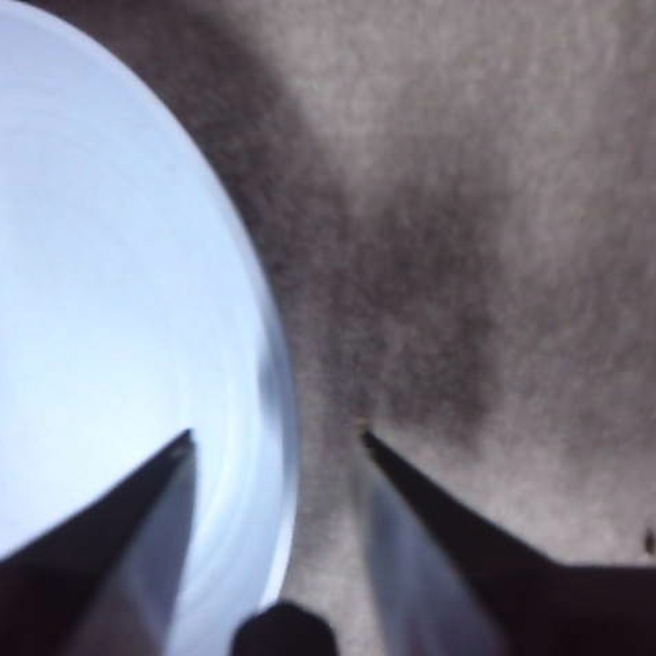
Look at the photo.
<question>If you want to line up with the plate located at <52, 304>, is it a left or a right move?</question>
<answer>left</answer>
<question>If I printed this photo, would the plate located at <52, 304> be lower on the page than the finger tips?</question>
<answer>no</answer>
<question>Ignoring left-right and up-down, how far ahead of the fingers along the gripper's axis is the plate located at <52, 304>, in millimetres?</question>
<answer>59</answer>
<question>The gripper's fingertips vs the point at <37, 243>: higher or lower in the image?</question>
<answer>lower</answer>
